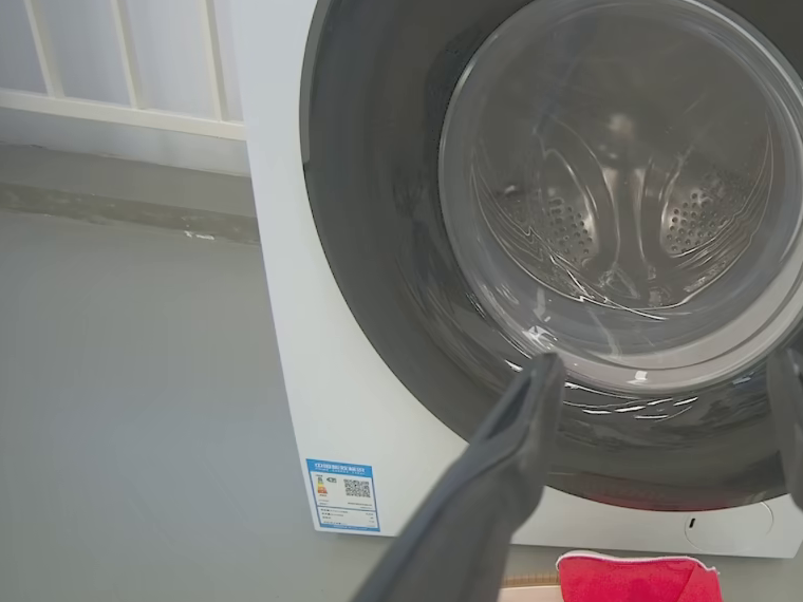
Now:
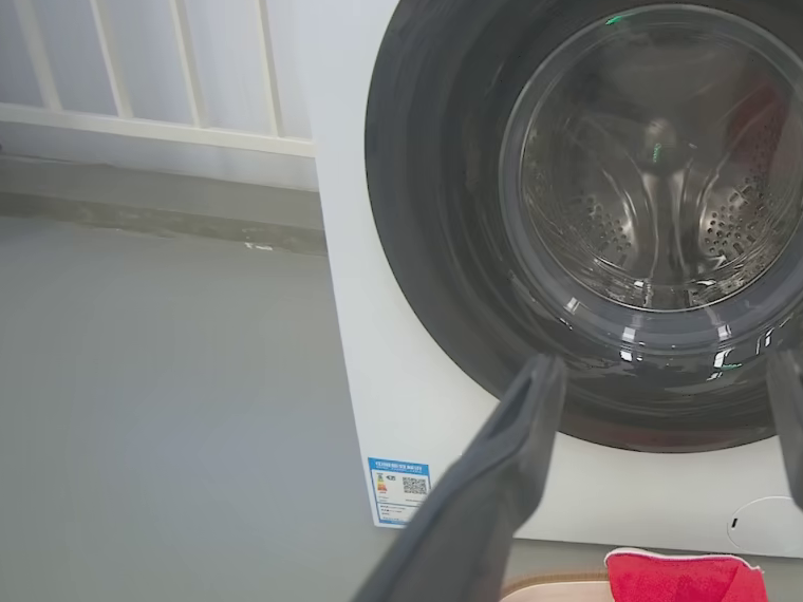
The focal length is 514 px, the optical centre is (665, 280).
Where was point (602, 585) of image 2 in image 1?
[553, 590]
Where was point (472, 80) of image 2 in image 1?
[419, 60]
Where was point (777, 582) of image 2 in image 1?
[732, 583]
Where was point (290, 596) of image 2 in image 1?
out of view
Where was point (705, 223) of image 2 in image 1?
[667, 220]
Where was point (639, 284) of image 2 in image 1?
[599, 283]
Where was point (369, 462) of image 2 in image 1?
[307, 463]
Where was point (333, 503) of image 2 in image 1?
[271, 506]
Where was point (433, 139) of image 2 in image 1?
[376, 122]
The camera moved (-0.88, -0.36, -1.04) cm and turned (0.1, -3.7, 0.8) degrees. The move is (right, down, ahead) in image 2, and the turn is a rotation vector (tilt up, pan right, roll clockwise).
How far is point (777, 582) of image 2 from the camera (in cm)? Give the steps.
Match in image 1: (732, 583)
Lens distortion: small
Without the rotation = (732, 583) rotated by (-0.1, 3.7, -0.8) degrees = (770, 586)
Parallax in x = 770 - 777 = -7 px, too small to triangulate
Estimated depth ~ 60.0 cm
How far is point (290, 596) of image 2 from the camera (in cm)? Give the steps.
Match in image 1: out of view, so can't triangulate
Estimated depth ~ 50.5 cm
